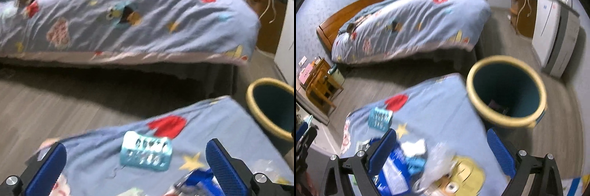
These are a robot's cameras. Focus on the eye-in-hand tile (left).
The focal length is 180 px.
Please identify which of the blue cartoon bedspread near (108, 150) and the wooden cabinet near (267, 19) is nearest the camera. the blue cartoon bedspread
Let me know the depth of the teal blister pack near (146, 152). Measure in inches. 13.0 in
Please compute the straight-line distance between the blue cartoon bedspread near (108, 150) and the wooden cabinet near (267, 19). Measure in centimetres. 154.9 cm
